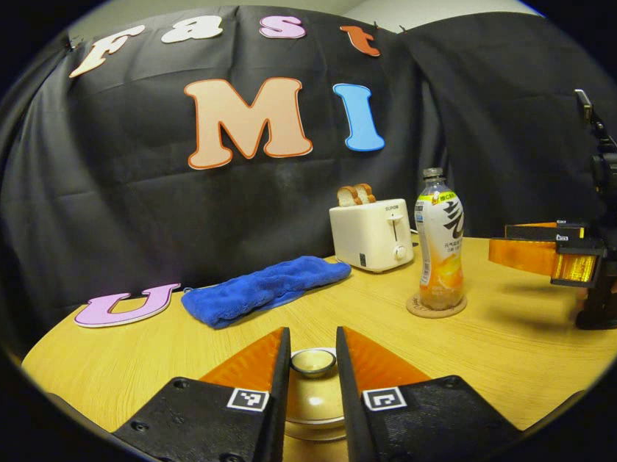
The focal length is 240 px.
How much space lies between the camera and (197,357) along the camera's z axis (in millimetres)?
267

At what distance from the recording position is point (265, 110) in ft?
2.492

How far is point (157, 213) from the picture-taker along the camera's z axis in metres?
0.649

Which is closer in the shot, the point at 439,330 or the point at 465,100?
the point at 439,330

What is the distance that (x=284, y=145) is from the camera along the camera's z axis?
798mm

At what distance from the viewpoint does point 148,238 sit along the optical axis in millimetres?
637

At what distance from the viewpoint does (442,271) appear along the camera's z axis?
0.825 feet

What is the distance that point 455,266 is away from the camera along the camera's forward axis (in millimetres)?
248

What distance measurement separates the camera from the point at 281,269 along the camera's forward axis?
20.92 inches

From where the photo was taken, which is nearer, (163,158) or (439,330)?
(439,330)

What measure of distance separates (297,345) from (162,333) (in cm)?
27.3

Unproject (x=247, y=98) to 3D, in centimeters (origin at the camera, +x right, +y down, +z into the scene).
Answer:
(-23.3, -56.4, 73.1)

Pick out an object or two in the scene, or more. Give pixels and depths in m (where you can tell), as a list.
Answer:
- blue cloth [265, 289]: 0.451 m
- teacup lid [313, 396]
- wooden table [504, 356]
- bottle [440, 253]: 0.246 m

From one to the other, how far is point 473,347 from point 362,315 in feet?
0.610

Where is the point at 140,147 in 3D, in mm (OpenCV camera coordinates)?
(-573, -317, 600)

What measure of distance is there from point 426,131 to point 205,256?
50.03 inches

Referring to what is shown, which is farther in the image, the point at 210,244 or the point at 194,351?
the point at 210,244

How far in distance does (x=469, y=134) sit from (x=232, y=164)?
123.1 cm
